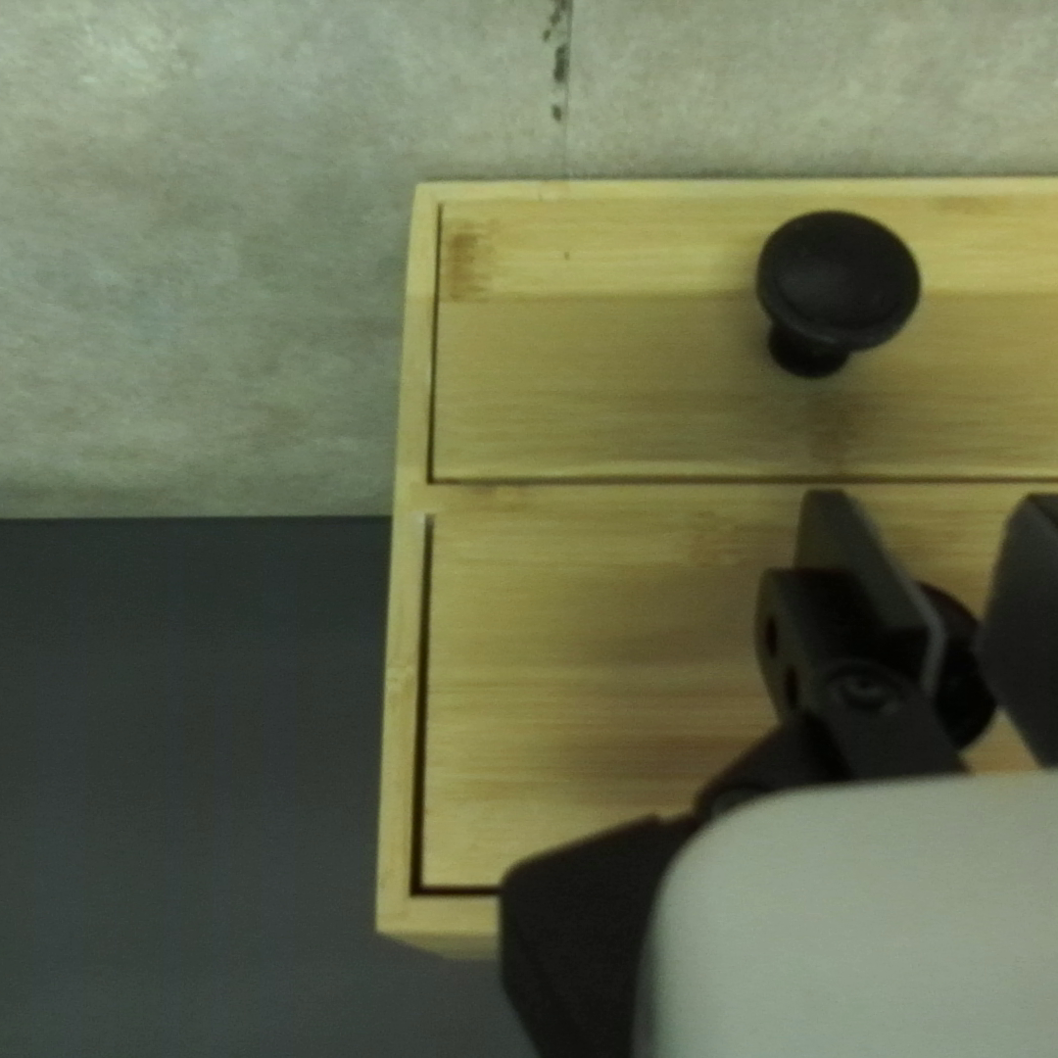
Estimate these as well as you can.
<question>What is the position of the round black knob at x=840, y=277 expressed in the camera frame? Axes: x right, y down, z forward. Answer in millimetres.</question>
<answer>[60, -47, 193]</answer>
